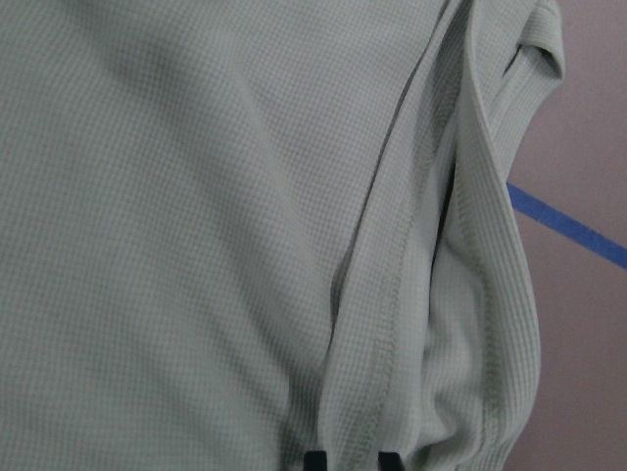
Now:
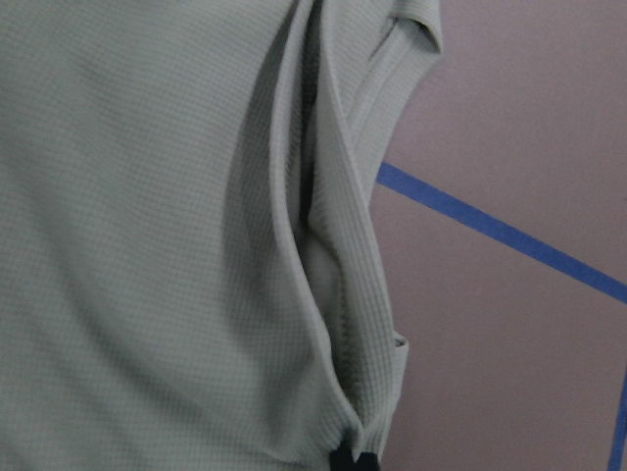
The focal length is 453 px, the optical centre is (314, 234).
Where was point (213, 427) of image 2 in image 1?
[360, 428]
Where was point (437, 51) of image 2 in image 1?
[558, 76]
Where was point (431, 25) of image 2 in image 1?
[555, 51]
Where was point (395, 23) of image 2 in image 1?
[519, 49]
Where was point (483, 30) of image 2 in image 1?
[597, 56]
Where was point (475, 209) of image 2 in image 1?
[590, 230]
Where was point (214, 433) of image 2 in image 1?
[361, 433]
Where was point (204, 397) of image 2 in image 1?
[355, 400]
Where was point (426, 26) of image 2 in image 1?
[549, 53]
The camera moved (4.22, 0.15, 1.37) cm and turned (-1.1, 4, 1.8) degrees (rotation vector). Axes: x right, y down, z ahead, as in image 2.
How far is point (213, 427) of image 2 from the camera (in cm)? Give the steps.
In image 1: (360, 428)
Lens distortion: small
With the camera's turn undone = (360, 428) rotated by (1.1, -4, -1.8) degrees = (334, 416)
Shift in x = 334 - 213 = 121 px
Pixels from centre = 334 - 314 = 20 px
Depth = (focal length · move right - pixels from centre · move ahead) / shift = (453 · 4.22 - 20 · 1.37) / 121 = (1911.66 - 27.4) / 121 = 1884.26 / 121 = 15.6 cm
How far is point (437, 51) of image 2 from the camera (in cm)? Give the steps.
In image 1: (558, 76)
Lens distortion: small
With the camera's turn undone = (558, 76) rotated by (1.1, -4, -1.8) degrees = (515, 65)
Shift in x = 515 - 437 = 78 px
Pixels from centre = 515 - 314 = 201 px
Depth = (focal length · move right - pixels from centre · move ahead) / shift = (453 · 4.22 - 201 · 1.37) / 78 = (1911.66 - 275.37) / 78 = 1636.29 / 78 = 21.0 cm
